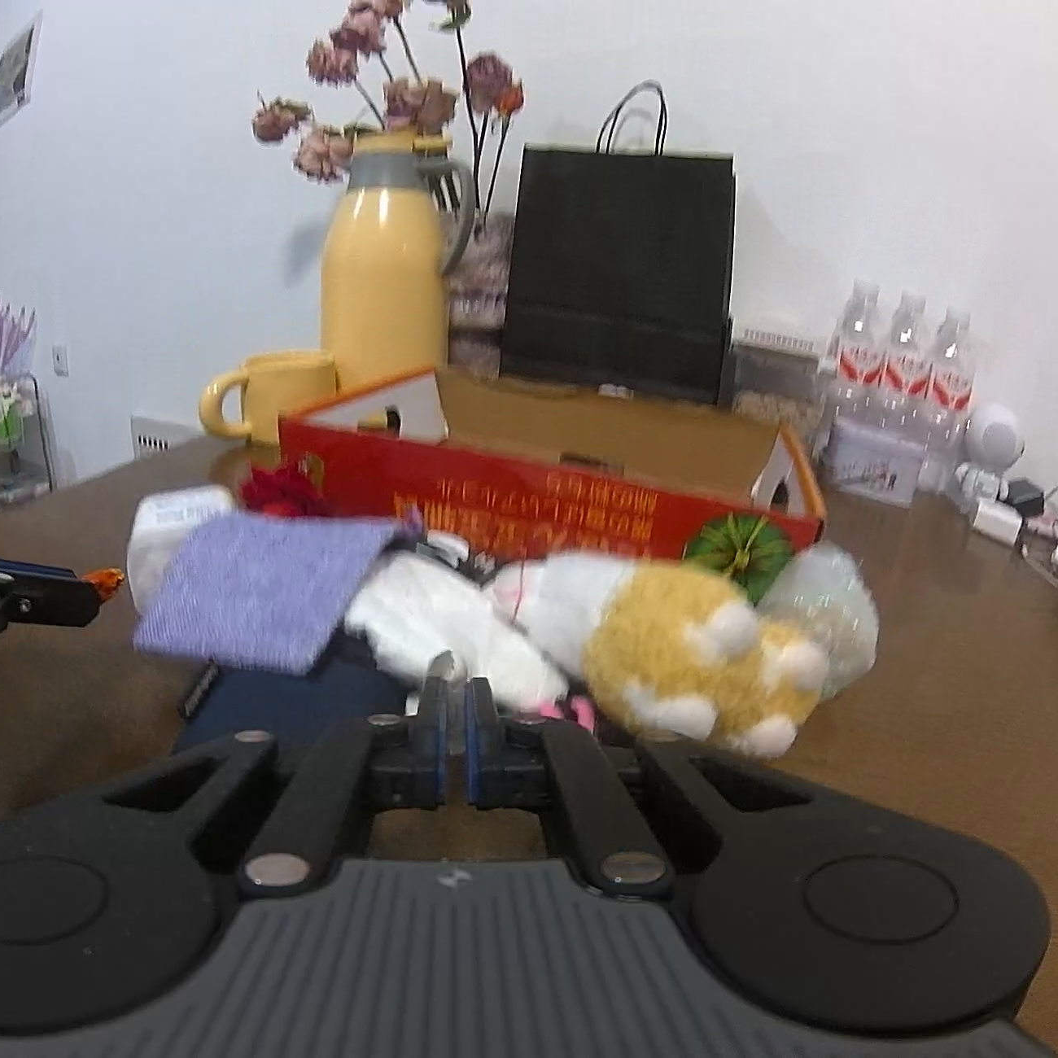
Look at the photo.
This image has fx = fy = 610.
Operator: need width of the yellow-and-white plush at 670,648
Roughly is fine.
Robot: 6 centimeters
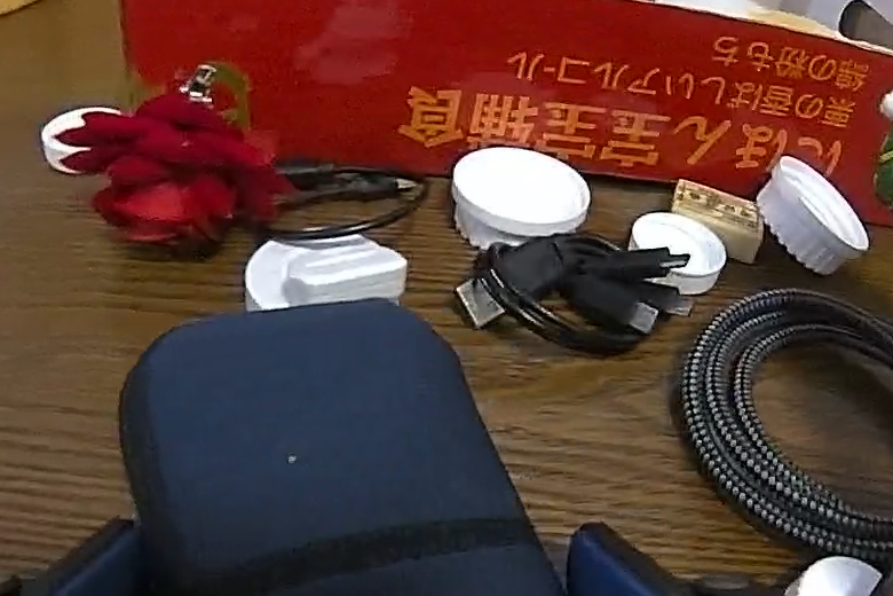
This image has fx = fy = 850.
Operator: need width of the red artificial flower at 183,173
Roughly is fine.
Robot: 5 centimeters
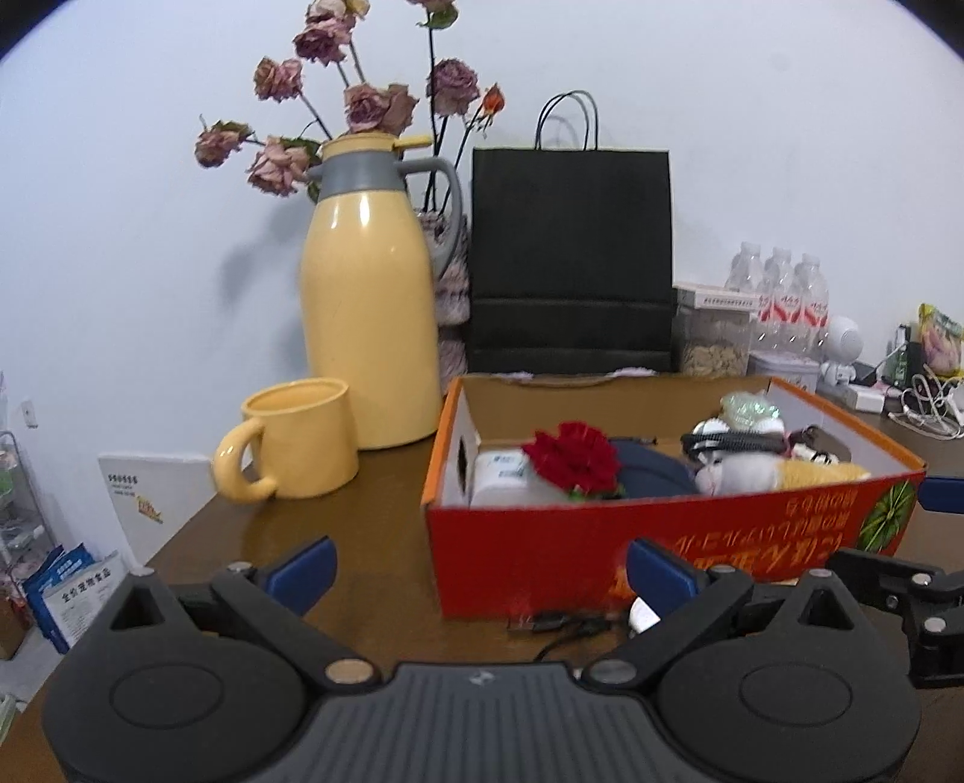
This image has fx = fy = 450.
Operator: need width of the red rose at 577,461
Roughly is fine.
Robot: 5 centimeters
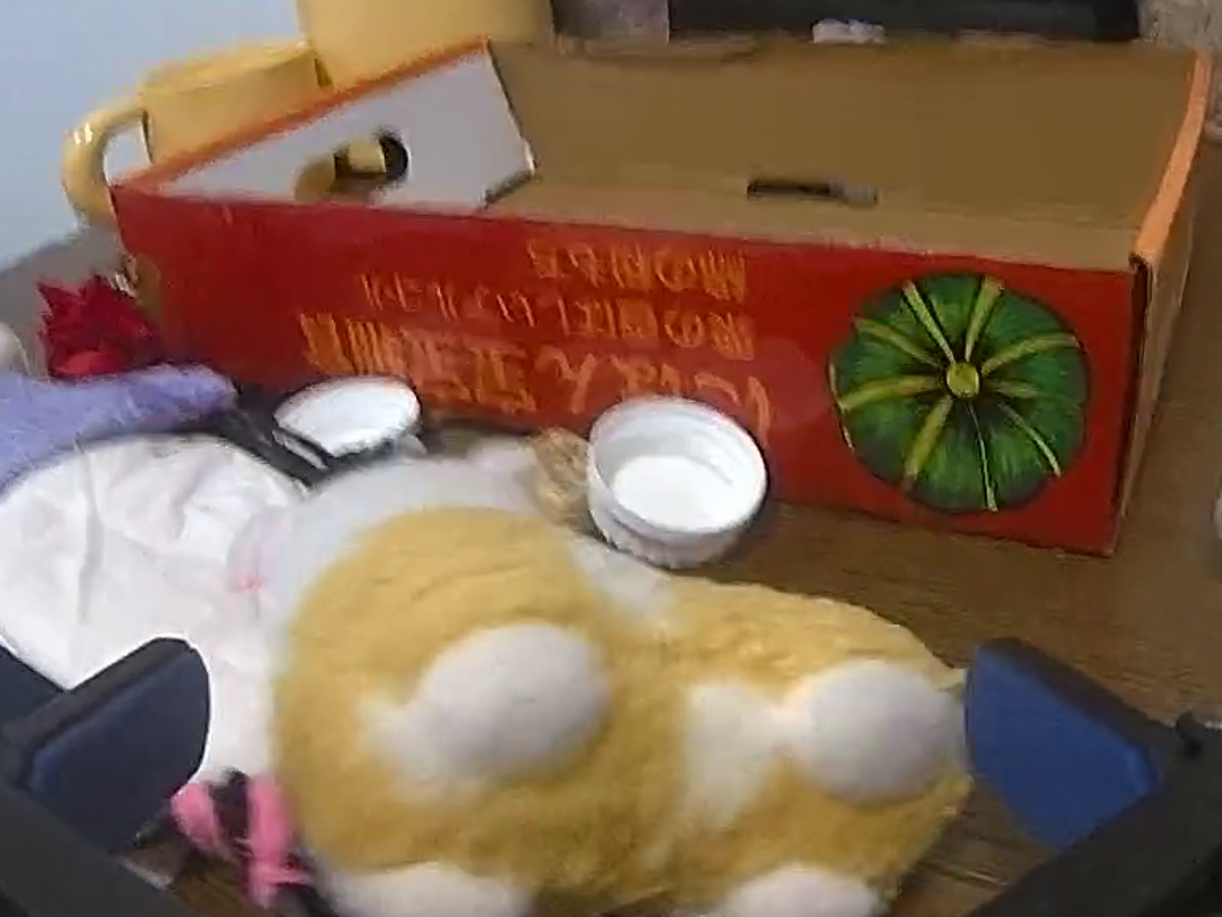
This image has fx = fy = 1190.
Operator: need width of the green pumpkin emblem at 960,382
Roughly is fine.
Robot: 6 centimeters
